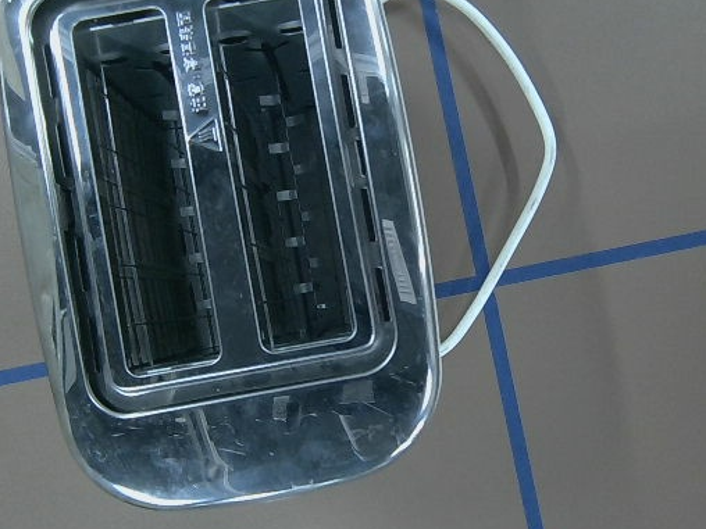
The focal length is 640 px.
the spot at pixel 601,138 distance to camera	44 centimeters.
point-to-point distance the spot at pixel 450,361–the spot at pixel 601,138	18 centimeters.
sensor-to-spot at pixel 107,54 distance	28 centimeters.
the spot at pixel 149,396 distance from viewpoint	25 centimeters.
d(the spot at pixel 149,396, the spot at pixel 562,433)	29 centimeters.
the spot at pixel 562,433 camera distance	43 centimeters.
